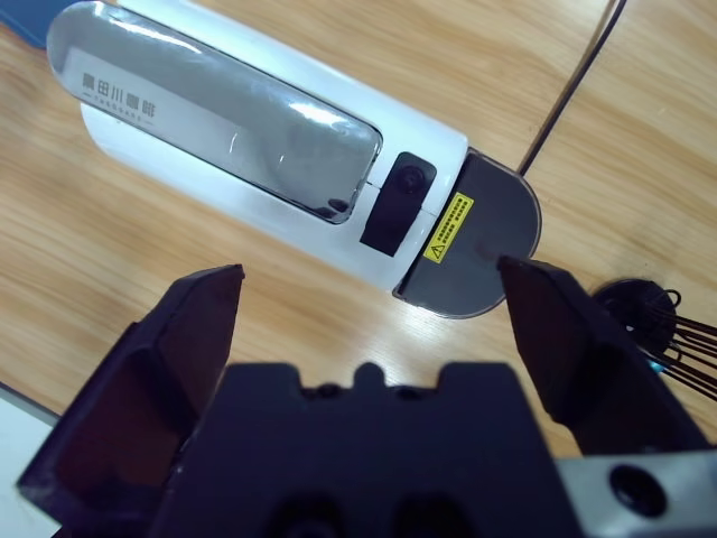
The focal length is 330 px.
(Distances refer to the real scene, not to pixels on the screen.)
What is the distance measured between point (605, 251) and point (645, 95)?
6.61 inches

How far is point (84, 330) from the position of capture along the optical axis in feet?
1.369

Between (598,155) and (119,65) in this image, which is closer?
(119,65)

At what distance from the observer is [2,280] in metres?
0.411

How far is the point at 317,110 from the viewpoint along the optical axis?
15.7 cm

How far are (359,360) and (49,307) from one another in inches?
15.69

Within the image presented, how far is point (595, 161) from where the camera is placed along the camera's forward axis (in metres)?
0.358

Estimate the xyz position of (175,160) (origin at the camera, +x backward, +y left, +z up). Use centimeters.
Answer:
(-17.2, 10.0, 6.4)

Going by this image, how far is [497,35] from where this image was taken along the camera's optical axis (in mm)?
342

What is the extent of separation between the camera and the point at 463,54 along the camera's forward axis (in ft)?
1.138

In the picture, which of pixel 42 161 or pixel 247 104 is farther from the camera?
pixel 42 161

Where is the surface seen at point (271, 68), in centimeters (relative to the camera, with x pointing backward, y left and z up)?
(-15.9, 4.6, 10.4)

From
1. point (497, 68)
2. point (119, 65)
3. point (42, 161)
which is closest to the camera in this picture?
point (119, 65)

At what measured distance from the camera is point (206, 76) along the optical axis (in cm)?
15.5

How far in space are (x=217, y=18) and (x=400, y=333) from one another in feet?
1.068

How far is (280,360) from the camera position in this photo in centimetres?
41.3

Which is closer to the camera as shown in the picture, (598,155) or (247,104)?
(247,104)

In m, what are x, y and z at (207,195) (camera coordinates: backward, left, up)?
(-0.184, 0.088, 0.049)

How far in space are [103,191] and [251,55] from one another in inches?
13.39

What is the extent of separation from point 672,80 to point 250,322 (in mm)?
541

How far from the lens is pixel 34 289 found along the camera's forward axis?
1.349ft

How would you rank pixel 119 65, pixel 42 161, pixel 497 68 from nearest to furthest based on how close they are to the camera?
pixel 119 65, pixel 497 68, pixel 42 161

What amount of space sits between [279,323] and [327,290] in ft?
0.238
